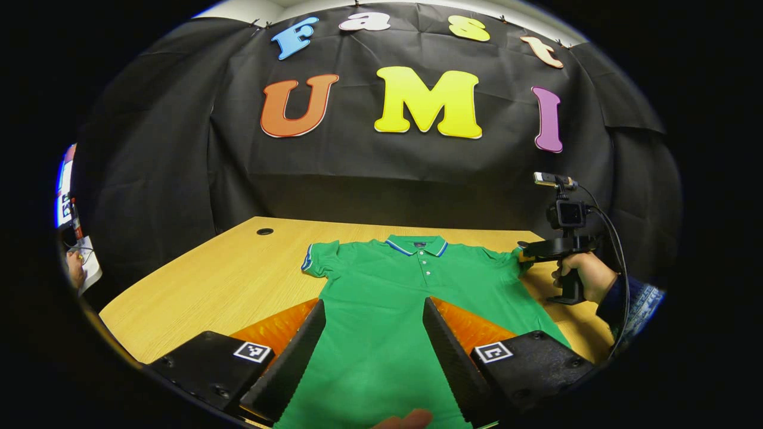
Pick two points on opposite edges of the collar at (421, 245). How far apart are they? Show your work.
Real size ≈ 14.9 cm
Edge pixels: (390, 245), (447, 246)
Size in pixels = √((447 - 390)² + (246 - 245)²) = 57 px
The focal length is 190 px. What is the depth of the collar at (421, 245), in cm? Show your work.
Distance = focal length · real size / size in pixels = 190 · 14.9 / 57 = 49.7 cm
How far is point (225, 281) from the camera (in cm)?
27.9
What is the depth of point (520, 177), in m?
0.526
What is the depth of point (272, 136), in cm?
54.1
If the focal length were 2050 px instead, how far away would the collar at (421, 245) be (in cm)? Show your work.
Distance = focal length · real size / size in pixels = 2050 · 14.9 / 57 = 535.9 cm
